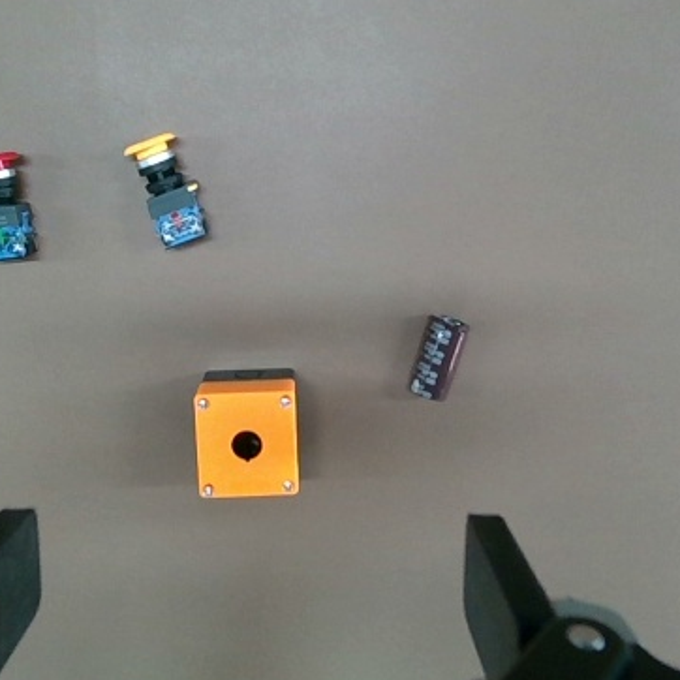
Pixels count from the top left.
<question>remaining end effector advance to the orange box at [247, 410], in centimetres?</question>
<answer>35 centimetres.</answer>
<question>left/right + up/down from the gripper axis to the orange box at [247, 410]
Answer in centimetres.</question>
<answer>The gripper should go 3 centimetres left and 8 centimetres down.</answer>
